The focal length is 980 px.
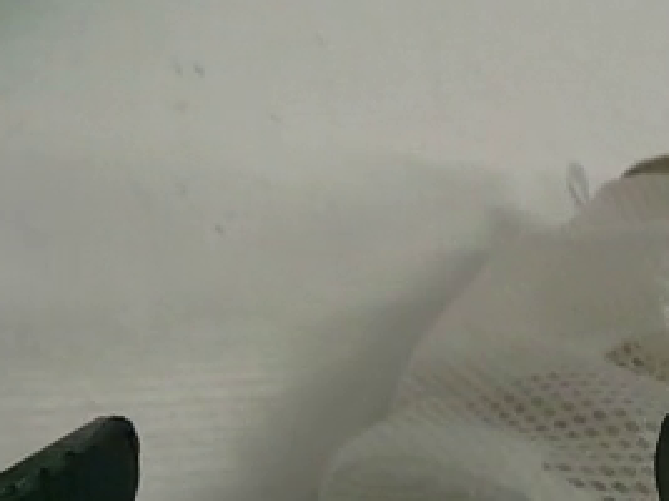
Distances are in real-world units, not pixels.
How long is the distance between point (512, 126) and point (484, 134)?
0.016 meters

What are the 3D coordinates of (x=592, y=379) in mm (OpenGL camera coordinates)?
(68, -34, -251)

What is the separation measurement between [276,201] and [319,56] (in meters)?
0.064

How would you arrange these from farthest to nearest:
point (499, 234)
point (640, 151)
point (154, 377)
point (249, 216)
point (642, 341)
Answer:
point (640, 151)
point (499, 234)
point (249, 216)
point (154, 377)
point (642, 341)

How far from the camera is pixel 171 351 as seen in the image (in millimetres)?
322

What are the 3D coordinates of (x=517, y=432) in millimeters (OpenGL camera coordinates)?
(49, -48, -256)

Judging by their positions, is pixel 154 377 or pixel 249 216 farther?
pixel 249 216

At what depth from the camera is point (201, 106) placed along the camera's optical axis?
1.152 feet

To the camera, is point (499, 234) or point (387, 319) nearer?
point (387, 319)

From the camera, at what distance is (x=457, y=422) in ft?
0.873

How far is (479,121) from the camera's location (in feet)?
1.329

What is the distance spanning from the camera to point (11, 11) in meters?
0.331

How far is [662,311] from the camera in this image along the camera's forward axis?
0.254 m

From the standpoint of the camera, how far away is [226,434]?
0.323 m

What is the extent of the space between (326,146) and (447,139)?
5.5cm

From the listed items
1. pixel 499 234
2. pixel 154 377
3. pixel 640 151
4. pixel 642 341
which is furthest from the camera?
pixel 640 151

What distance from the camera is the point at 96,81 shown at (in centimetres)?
33.7

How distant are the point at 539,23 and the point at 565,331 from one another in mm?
208

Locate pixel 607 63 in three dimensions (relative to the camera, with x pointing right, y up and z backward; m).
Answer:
(0.129, 0.088, -0.450)

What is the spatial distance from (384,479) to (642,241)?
99mm

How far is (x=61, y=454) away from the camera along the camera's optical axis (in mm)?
123

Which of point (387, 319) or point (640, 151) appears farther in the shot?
point (640, 151)

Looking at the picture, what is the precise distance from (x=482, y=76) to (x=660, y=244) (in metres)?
0.166
